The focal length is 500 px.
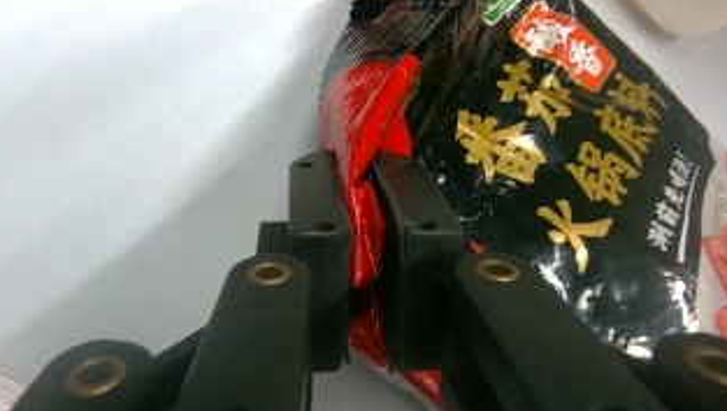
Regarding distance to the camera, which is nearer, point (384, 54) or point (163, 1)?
point (384, 54)

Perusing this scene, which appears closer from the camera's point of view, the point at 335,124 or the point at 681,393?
the point at 681,393

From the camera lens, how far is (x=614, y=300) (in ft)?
0.368

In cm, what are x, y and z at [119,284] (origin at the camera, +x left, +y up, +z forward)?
(5.1, -1.6, 10.0)

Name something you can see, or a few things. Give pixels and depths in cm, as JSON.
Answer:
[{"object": "black pouch", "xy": [572, 156], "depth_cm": 12.5}]

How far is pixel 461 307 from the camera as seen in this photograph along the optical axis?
0.072m

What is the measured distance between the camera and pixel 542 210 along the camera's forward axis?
115mm

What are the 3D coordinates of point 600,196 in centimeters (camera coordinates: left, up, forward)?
(-5.4, 0.2, 12.0)

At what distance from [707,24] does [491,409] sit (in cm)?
21.6

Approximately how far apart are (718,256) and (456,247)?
83 millimetres

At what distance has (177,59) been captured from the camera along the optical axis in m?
0.124

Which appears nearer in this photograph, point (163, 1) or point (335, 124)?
point (335, 124)

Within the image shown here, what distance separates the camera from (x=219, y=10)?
13.5 cm

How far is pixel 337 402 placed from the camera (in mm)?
112

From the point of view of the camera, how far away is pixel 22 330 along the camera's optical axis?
8.9 cm

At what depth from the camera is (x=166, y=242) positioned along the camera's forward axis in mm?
107

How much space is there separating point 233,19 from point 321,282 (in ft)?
0.294

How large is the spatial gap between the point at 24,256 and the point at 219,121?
53 millimetres
